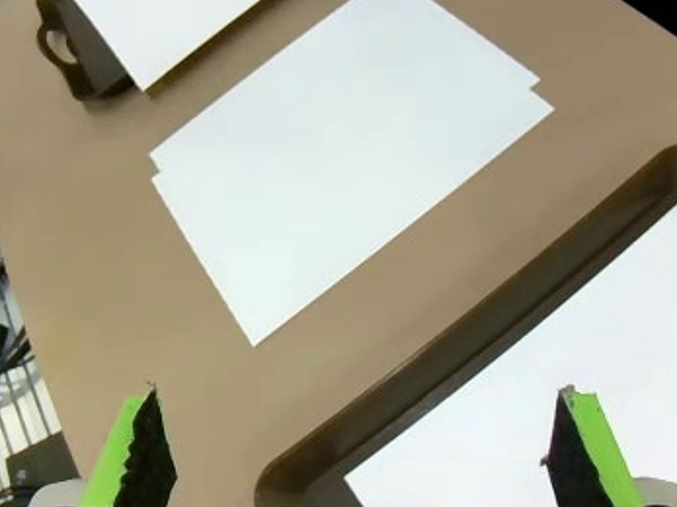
Between pixel (110,506) and pixel (30,106), the one more in the foreground is pixel (110,506).
Pixel (16,367) and pixel (506,182) are 22.7 inches apart.
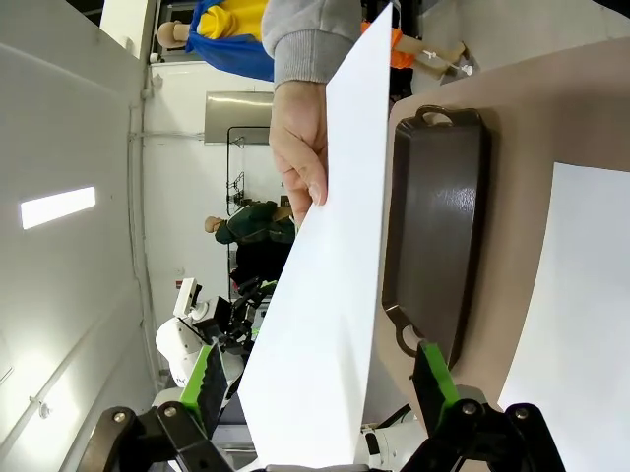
Between pixel (577,143) and pixel (108,267), the one more in the foreground is pixel (577,143).
Pixel (108,267) and pixel (577,143) are 149.5 inches apart.
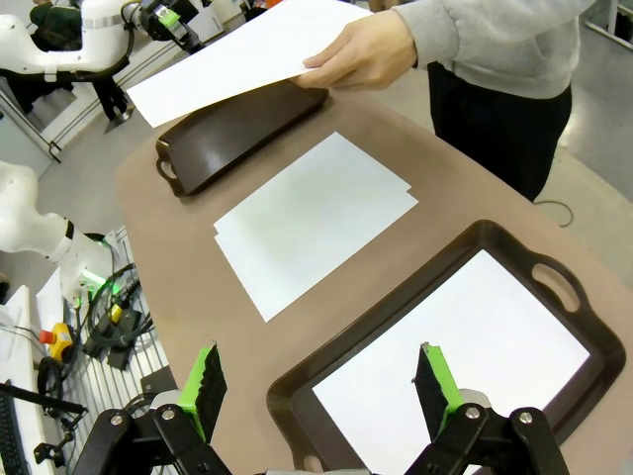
Between pixel (290,400) and pixel (548,208), the one more in the foreground is pixel (290,400).
Pixel (49,231) and pixel (145,277) are 13.1 inches apart.
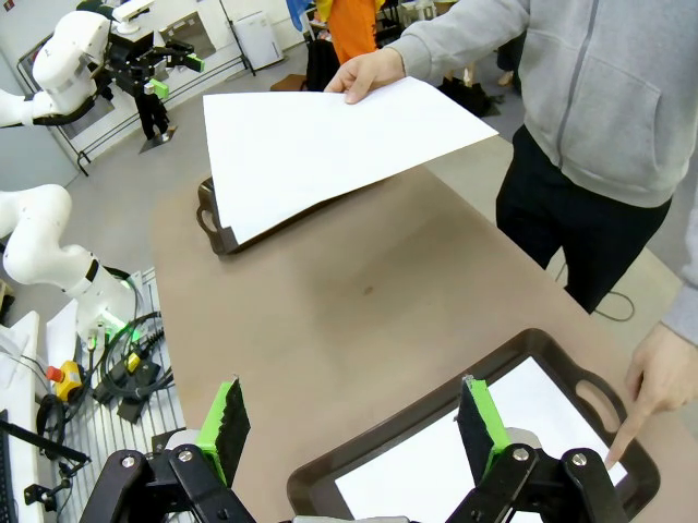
Between pixel (494,185) and pixel (640,329), the one more in the foreground is pixel (640,329).
Pixel (74,214) and pixel (422,192) are 145.1 inches apart.
